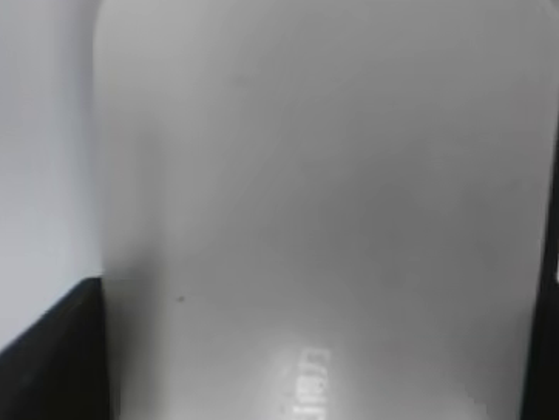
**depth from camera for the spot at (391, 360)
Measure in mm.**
around 106 mm

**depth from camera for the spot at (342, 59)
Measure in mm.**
around 95 mm

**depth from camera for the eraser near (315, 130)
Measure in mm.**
around 98 mm

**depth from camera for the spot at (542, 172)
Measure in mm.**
around 98 mm

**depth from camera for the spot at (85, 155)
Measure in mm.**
around 150 mm

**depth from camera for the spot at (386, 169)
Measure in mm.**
around 98 mm

